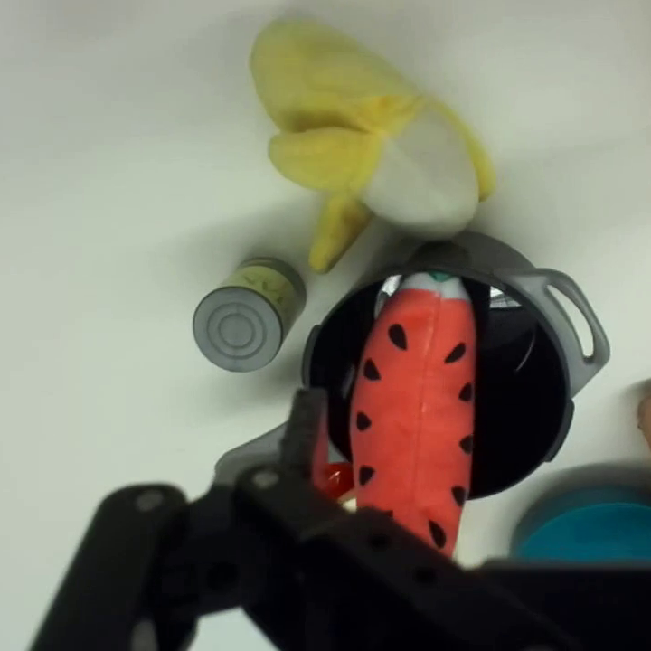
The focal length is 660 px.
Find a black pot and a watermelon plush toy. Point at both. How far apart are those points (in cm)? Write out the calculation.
Black pot: at (534, 367), depth ≈ 33.5 cm
Watermelon plush toy: at (413, 394), depth ≈ 27.2 cm
Offset across the image ≈ 6.5 cm
Depth offset = 33.5 - 27.2 = 6.3 cm
Distance = sqrt(offset across the image^2 + depth offset^2) = sqrt(6.5^2 + 6.3^2) = 9.1 cm
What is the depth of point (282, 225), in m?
0.360
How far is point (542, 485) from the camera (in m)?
0.399
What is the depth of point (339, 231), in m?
0.329
